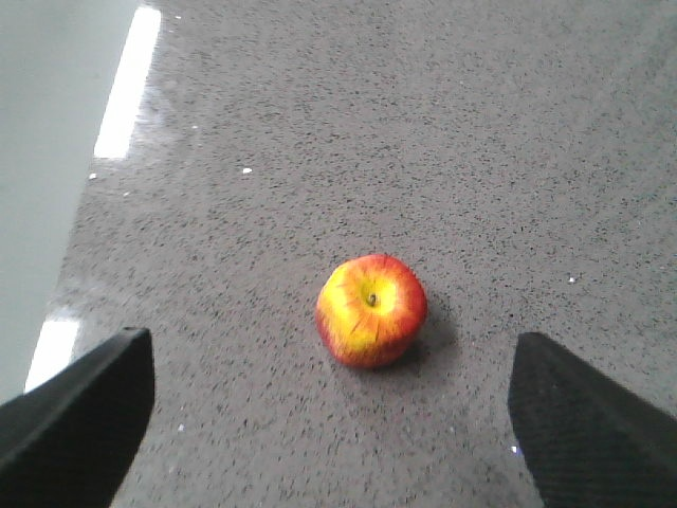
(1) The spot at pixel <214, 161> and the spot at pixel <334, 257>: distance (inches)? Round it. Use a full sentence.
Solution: The direct distance between the spot at pixel <214, 161> and the spot at pixel <334, 257> works out to 5 inches.
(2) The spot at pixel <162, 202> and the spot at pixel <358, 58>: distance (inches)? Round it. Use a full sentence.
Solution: The direct distance between the spot at pixel <162, 202> and the spot at pixel <358, 58> works out to 10 inches.
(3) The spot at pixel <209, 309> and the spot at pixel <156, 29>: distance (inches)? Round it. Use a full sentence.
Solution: The direct distance between the spot at pixel <209, 309> and the spot at pixel <156, 29> works out to 12 inches.
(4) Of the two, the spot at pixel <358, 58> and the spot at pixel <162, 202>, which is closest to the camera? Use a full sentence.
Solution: The nearer to the camera, of the spot at pixel <358, 58> and the spot at pixel <162, 202>, is the spot at pixel <162, 202>.
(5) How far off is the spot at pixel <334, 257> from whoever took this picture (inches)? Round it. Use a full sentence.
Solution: The spot at pixel <334, 257> has a depth from the camera of 16 inches.
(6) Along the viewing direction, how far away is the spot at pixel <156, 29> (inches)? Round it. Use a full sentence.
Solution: From the lens, the spot at pixel <156, 29> is about 21 inches away.
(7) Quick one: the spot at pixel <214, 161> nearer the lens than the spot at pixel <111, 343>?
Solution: no
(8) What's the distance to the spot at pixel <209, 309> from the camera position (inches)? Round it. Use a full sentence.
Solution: The camera is separated from the spot at pixel <209, 309> by 15 inches.
